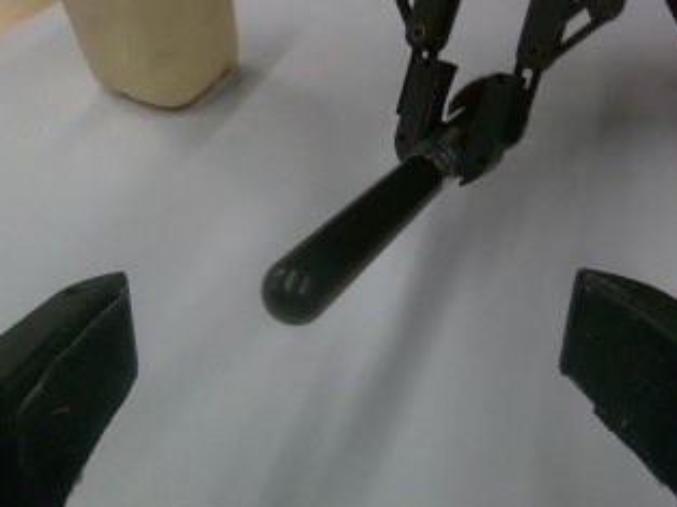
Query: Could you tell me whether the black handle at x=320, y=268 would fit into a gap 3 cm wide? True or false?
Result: true
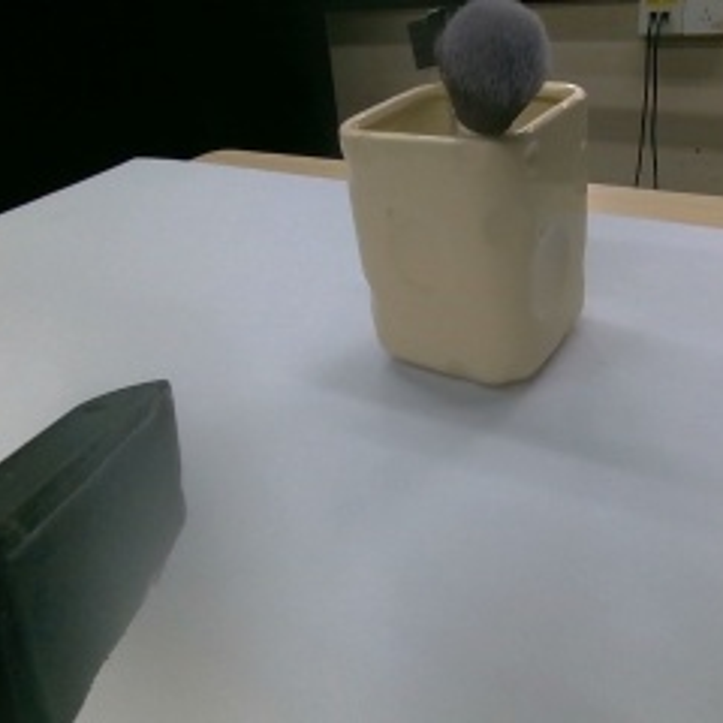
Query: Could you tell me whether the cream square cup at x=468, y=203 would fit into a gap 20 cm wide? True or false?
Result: true
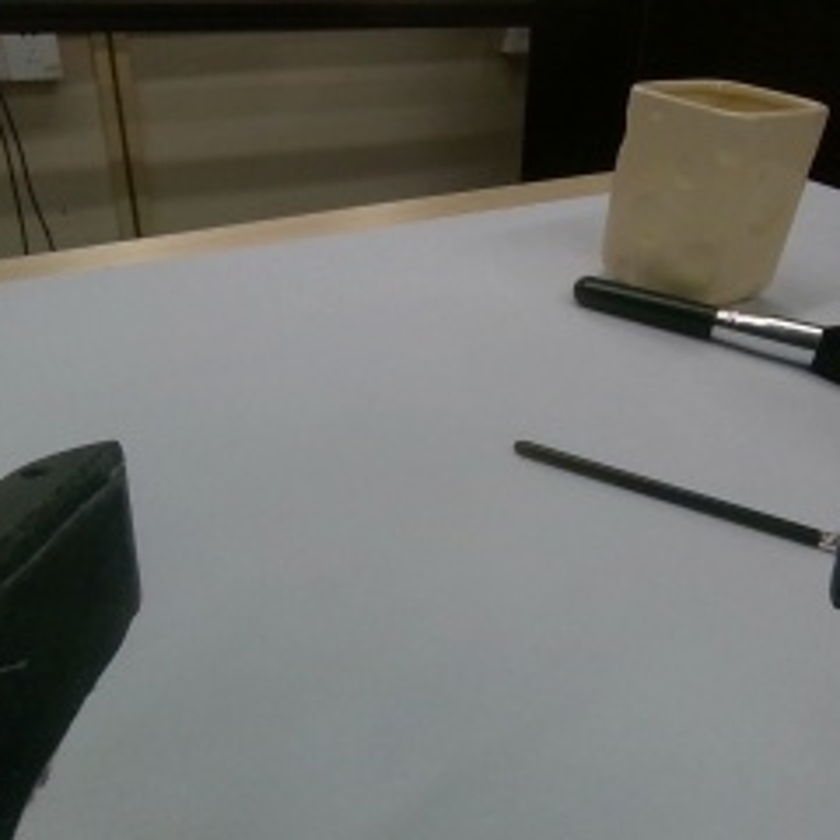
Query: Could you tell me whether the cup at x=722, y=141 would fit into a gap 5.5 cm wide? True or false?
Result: false
